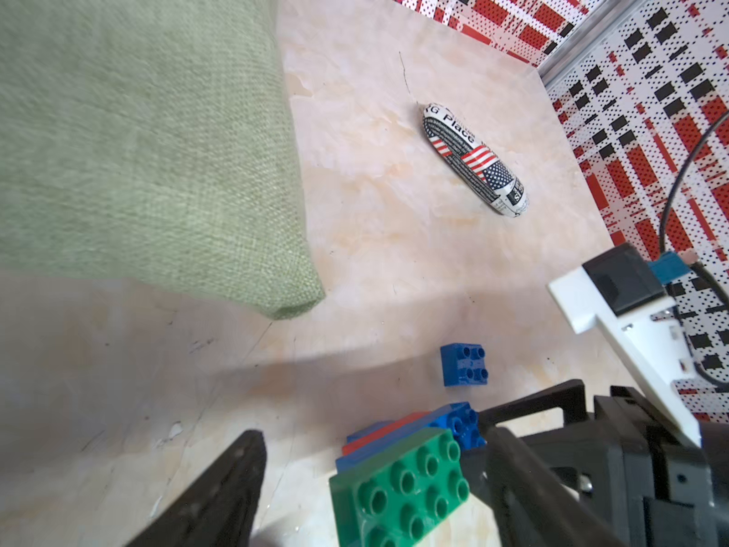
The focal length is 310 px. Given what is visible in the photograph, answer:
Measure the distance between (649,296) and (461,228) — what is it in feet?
0.64

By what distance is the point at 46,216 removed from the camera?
9.3cm

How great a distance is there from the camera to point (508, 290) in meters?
0.33

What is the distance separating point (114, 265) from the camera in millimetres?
110

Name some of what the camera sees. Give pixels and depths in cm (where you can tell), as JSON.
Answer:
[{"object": "loose blue square brick", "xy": [464, 365], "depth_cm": 25.2}, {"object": "green brick", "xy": [400, 492]}]

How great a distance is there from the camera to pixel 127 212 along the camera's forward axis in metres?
0.10

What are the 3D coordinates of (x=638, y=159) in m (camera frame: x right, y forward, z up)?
(0.466, 0.504, 0.182)

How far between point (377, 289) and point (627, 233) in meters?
0.53

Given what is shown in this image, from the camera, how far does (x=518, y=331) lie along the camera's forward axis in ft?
1.05

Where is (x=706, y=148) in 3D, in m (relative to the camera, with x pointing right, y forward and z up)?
(0.508, 0.435, 0.174)

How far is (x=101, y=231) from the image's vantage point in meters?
0.10

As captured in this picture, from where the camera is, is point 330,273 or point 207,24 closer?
point 207,24

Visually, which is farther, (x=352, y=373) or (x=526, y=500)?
(x=352, y=373)

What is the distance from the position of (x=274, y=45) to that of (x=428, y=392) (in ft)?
0.78

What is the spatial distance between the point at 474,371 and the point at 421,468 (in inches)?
5.61

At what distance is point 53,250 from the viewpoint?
10.2 centimetres

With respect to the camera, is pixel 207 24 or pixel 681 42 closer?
pixel 207 24

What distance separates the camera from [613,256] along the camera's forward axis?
0.514 feet
